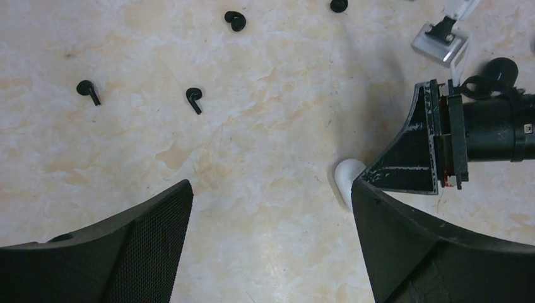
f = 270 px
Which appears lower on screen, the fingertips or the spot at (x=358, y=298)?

the spot at (x=358, y=298)

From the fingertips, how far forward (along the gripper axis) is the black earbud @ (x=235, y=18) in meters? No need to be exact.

0.25

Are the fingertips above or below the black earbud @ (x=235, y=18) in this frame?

below

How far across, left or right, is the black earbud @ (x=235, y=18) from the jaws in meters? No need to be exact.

left: 0.05

